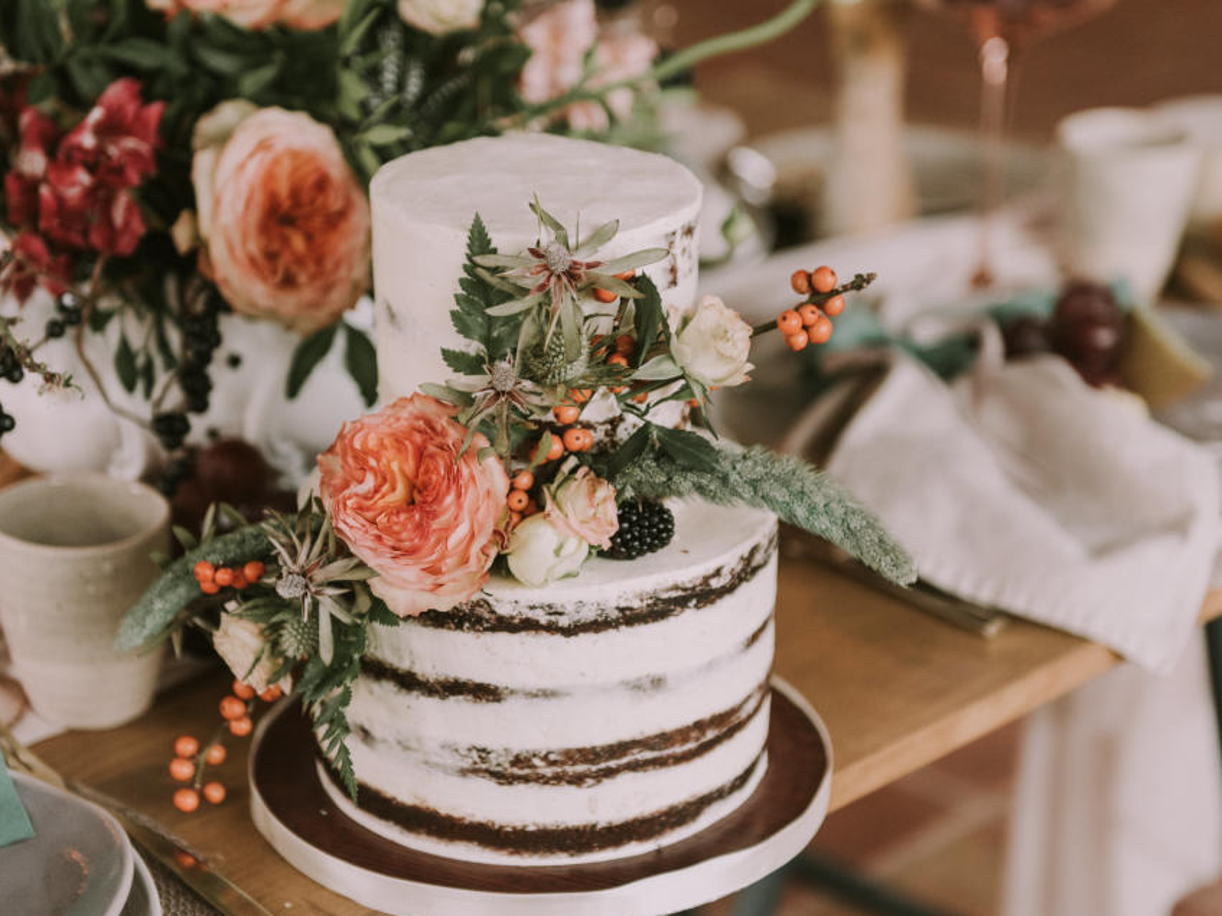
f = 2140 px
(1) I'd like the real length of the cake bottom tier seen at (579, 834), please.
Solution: around 6.4 inches
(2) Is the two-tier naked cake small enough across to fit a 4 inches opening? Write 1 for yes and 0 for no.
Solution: 0
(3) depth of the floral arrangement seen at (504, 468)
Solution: around 30.3 inches
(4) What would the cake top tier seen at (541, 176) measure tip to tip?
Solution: around 4.9 inches
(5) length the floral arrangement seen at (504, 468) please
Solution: around 11.8 inches
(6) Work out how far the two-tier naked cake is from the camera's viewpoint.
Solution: around 30.8 inches
